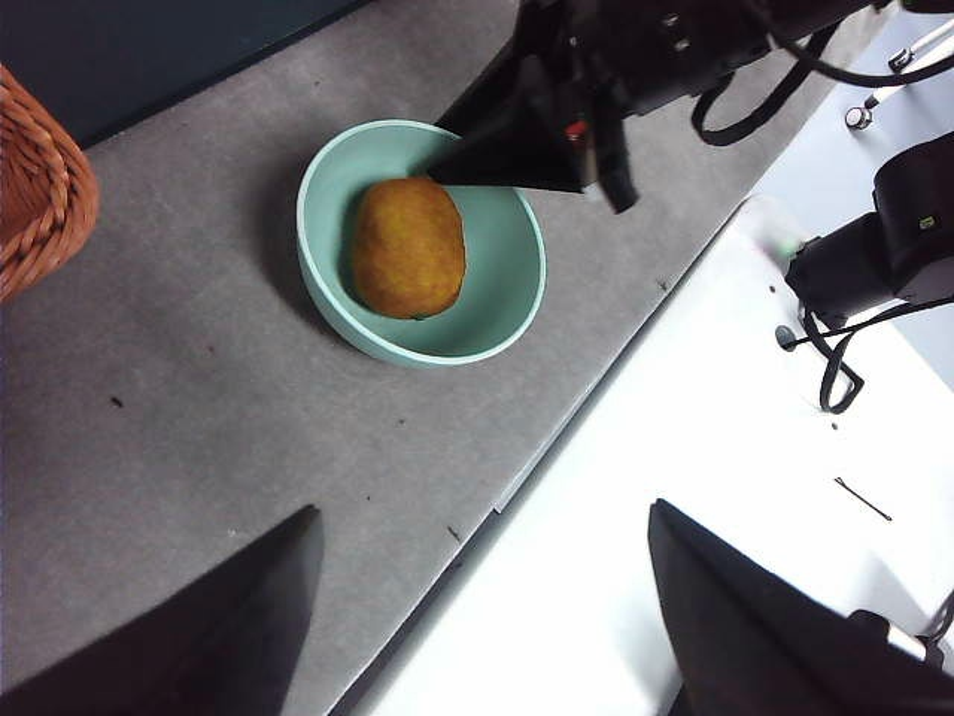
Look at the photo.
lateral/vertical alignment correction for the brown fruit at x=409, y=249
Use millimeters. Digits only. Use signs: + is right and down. (-37, -10)
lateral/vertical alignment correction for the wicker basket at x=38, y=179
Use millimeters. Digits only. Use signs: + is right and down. (-158, -47)
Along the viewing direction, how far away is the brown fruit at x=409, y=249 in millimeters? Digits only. 308
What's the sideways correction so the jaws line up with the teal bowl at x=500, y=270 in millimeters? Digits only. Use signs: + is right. +5
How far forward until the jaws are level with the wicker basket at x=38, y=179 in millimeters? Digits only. 139
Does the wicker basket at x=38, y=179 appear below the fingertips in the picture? no
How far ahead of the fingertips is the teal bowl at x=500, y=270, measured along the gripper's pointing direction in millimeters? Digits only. 240
